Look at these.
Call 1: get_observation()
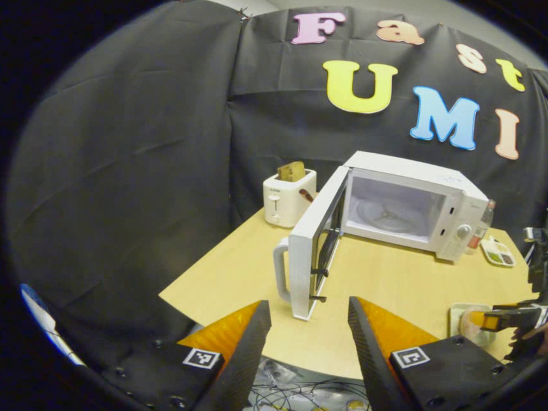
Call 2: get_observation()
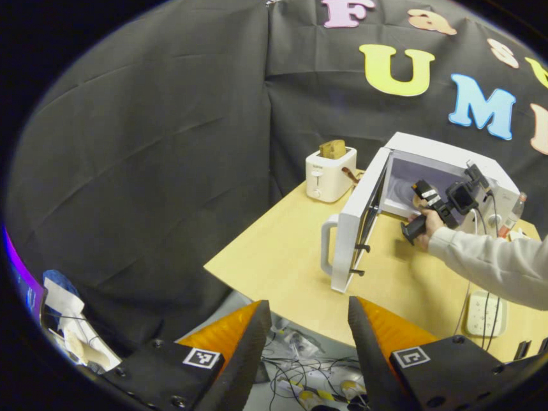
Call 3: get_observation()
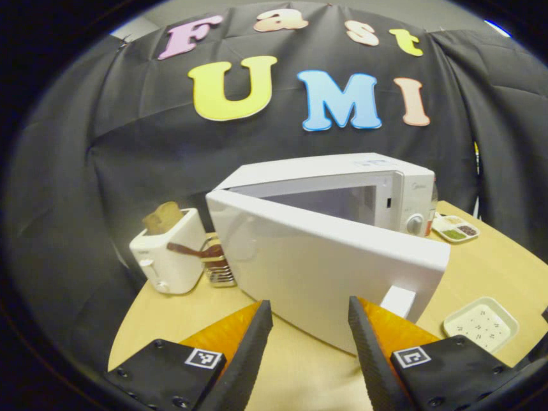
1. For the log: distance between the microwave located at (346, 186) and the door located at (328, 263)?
I'd say 225 mm.
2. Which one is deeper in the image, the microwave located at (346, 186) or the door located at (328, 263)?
Farther: the microwave
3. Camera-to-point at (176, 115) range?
The camera is 671 mm from the point at (176, 115).
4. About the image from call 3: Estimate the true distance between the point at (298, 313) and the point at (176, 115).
It comes to 834 mm.
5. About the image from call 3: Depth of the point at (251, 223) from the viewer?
Close to 266 mm.
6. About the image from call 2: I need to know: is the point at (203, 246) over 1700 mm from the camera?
No.
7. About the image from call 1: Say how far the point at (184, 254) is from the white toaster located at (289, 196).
About 639 mm, straight-line.
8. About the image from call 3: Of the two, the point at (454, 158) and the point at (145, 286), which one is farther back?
It's the point at (454, 158).
